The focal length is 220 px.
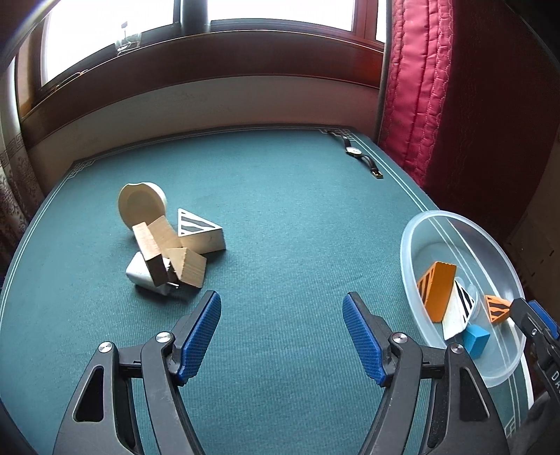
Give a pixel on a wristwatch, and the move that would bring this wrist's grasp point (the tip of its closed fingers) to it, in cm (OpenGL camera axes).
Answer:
[353,151], offset (14.1, 19.8, -24.2)

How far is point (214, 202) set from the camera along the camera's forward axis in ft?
0.853

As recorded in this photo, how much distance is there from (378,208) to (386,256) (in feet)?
0.272

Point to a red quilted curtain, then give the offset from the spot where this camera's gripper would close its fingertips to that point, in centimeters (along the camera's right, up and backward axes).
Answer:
(420, 88), offset (26.1, 31.1, -13.3)

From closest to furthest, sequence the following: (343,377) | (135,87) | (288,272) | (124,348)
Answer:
(124,348) → (343,377) → (288,272) → (135,87)

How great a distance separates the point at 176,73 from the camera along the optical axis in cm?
32.3

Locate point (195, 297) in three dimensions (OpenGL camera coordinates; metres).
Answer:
(-0.074, -0.053, -0.174)

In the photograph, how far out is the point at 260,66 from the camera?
14.10 inches

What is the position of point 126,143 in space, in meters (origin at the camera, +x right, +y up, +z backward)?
(-0.375, 0.229, -0.396)

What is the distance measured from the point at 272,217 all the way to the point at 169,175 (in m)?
0.192

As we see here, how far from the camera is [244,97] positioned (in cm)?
40.4

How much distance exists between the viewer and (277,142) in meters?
0.391

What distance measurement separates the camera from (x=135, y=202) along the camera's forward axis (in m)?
0.197

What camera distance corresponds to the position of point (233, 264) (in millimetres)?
201

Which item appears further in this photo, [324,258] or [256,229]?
[256,229]

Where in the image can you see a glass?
(128, 42)

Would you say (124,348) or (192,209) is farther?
(192,209)

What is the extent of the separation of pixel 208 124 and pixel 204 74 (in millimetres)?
123

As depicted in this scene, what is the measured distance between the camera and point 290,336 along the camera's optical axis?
158 mm

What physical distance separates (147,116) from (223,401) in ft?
1.762
